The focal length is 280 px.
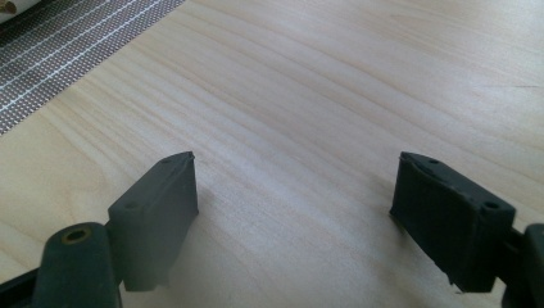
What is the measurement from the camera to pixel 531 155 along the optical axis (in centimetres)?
11.5

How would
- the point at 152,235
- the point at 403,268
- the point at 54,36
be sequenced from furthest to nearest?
the point at 54,36 → the point at 403,268 → the point at 152,235

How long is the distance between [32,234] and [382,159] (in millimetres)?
135

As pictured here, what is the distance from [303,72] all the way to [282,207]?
0.07 meters

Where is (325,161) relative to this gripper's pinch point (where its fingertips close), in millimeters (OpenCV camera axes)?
(13, -3, 1)

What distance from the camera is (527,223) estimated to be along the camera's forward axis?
101 millimetres

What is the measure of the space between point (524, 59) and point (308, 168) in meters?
0.13

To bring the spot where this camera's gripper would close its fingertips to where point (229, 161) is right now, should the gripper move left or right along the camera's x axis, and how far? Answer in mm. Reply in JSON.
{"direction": "left", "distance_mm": 26}

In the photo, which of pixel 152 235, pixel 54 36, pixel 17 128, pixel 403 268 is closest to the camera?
pixel 152 235

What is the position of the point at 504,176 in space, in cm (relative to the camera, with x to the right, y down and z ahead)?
(9.3, 0.9, 11.0)

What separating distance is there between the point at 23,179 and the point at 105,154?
0.03 meters

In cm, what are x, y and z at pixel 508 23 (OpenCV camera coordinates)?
(13.4, -7.3, 15.7)

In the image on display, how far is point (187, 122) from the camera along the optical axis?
123mm

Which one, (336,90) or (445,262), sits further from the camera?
(336,90)

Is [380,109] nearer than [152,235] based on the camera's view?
No

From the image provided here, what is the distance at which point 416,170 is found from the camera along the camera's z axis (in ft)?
0.26

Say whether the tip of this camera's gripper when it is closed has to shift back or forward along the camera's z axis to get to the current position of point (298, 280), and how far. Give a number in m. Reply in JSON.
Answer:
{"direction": "back", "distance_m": 0.021}

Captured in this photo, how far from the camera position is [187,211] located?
0.09 meters

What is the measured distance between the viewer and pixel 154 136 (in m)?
0.12

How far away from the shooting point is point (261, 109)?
0.415 feet

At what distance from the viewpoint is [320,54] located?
0.14 meters

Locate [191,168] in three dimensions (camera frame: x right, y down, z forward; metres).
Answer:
(-0.024, 0.005, 0.086)

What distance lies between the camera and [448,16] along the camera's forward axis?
160 millimetres

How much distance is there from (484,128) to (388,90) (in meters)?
0.04

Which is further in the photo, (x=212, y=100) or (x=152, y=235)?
(x=212, y=100)

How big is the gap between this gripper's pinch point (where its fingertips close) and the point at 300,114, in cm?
2.7

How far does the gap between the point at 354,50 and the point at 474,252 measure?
11.3 centimetres
